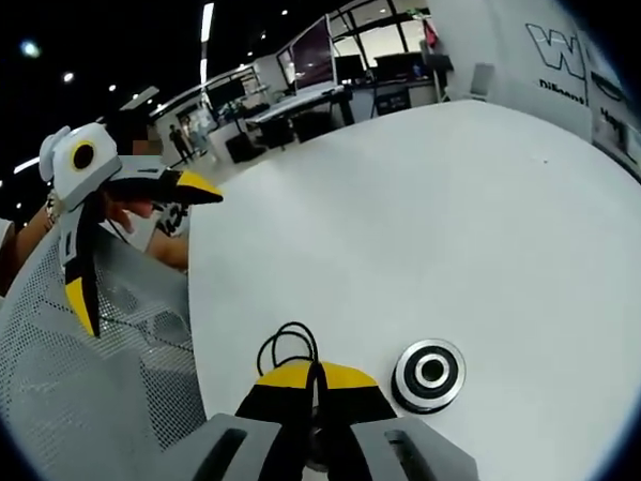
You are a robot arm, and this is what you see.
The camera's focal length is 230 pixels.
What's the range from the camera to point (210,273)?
It's about 0.240 m away.
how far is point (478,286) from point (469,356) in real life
Around 0.058 m, point to point.
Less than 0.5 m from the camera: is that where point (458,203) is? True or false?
True.
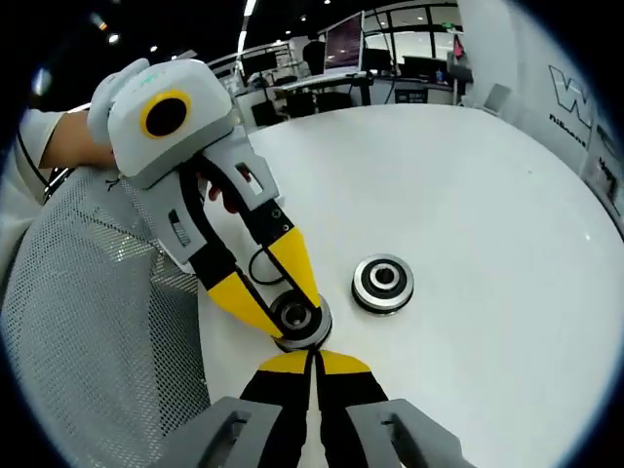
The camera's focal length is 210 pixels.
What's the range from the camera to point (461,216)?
It's about 0.174 m away.
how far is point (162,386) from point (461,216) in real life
Around 0.325 m, point to point.
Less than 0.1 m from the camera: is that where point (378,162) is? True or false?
False.
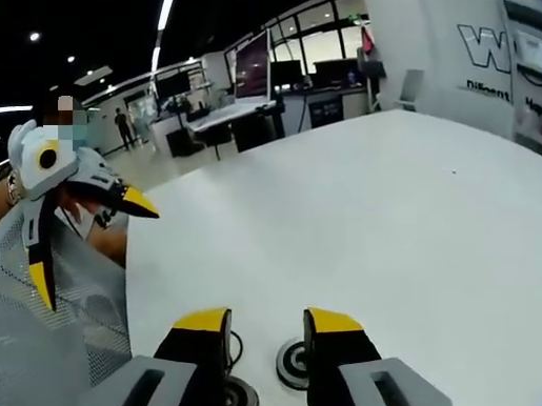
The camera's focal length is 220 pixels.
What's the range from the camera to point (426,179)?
It's about 0.333 m away.
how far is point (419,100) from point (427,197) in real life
Around 1.783 m, point to point.
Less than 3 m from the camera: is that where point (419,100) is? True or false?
True.
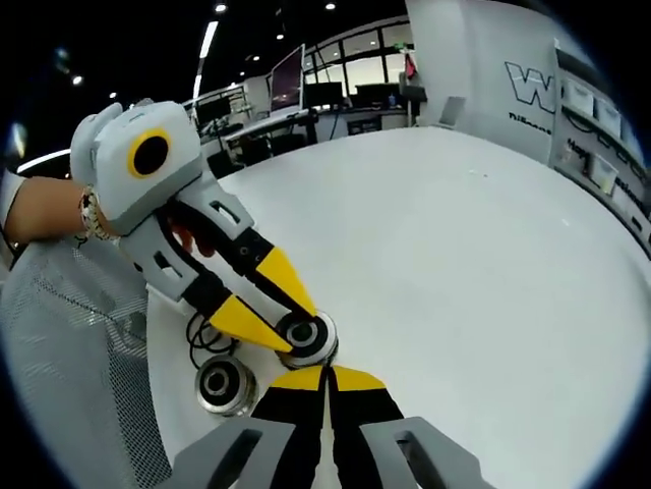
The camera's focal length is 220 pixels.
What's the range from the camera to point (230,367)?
It's about 0.114 m away.
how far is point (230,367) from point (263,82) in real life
Around 5.067 m, point to point.
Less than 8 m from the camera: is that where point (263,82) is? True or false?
True.
